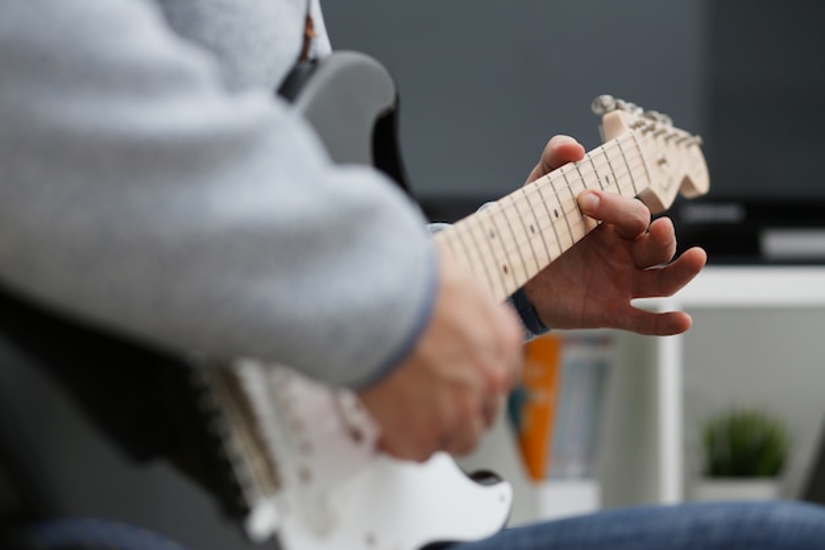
Out of the headstock and the plant pot, which is closer in?
headstock
What's the range from the camera to the spot at (15, 71) in cm? Just the number.
69.9
Compute the depth of the spot at (168, 139) in camera coordinates. Use cm. Just the number.
70.6
How far is the spot at (349, 230) from where the picture was taken in cm? Just the number.
72.0
The spot at (219, 304) is how far from the camera in cm? Just the number.
70.6
